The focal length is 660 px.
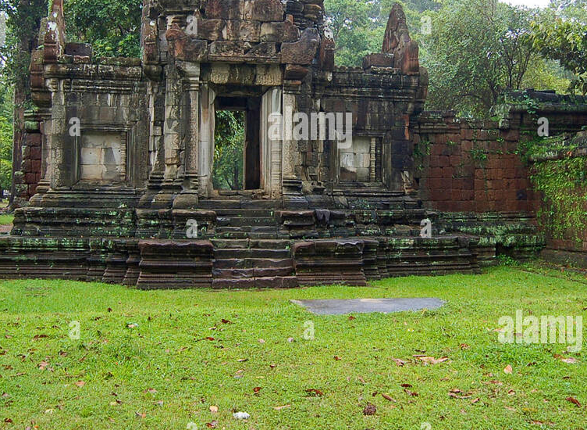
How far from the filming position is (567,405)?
4.65 m

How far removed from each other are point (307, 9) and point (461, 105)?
12.6 meters

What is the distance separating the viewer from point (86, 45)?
1482cm

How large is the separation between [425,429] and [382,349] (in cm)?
176

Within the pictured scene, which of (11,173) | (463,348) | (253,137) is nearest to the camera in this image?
(463,348)

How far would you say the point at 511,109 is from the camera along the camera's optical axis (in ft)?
51.0

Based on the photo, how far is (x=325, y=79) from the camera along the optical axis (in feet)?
47.8

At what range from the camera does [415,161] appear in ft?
51.0

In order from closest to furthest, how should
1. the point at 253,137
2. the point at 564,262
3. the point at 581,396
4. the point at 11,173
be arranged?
the point at 581,396, the point at 564,262, the point at 253,137, the point at 11,173

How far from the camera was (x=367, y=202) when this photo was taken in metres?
14.4

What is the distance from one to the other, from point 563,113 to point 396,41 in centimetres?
443

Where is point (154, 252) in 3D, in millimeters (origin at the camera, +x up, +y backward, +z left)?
(-615, -11082, 2312)

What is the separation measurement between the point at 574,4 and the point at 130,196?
4422 centimetres

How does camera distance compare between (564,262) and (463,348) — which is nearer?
(463,348)

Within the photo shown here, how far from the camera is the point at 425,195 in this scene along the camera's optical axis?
15.6 metres

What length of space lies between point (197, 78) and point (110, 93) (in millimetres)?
2274

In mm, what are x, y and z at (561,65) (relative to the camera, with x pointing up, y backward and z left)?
(3886, -16686, -6975)

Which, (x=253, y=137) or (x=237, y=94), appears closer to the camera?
(x=237, y=94)

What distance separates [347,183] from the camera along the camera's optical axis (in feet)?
49.7

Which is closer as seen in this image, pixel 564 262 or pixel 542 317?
pixel 542 317

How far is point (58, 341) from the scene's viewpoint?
6.04 meters

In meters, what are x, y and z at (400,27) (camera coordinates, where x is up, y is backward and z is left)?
(4.76, -16.35, -2.71)

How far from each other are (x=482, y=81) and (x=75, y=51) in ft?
52.6
